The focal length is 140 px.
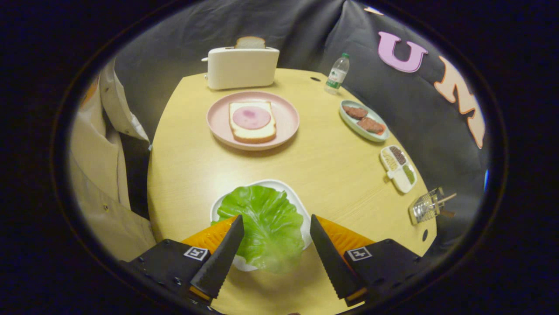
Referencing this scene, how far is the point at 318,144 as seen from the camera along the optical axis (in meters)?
0.31

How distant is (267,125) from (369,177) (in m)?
0.26

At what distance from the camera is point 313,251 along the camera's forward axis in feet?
0.58

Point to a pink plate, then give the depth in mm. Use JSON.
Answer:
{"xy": [286, 116], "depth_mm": 321}

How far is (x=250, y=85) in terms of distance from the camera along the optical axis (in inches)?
14.90

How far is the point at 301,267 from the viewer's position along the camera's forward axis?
15.8cm

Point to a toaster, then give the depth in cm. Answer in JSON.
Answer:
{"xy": [242, 68], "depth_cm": 31.2}

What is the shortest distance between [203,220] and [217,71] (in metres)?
0.41

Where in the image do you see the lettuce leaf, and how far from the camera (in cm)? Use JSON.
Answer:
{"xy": [262, 222], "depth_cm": 15.9}

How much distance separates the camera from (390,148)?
0.34 meters

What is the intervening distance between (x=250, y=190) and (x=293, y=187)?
0.266 ft

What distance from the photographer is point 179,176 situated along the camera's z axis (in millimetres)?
201

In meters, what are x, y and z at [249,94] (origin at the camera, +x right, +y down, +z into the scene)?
(-0.088, -0.202, 0.323)

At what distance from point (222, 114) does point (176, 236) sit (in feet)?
0.96

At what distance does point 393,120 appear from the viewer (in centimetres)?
50.0

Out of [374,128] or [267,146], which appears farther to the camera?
[374,128]

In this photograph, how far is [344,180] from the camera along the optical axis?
10.65 inches

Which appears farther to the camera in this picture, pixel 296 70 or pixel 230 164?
pixel 296 70

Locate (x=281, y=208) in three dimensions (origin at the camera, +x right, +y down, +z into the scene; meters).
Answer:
(-0.003, 0.069, 0.180)

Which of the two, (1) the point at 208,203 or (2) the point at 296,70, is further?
(2) the point at 296,70

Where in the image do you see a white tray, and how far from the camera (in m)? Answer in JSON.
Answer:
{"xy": [292, 193], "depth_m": 0.216}
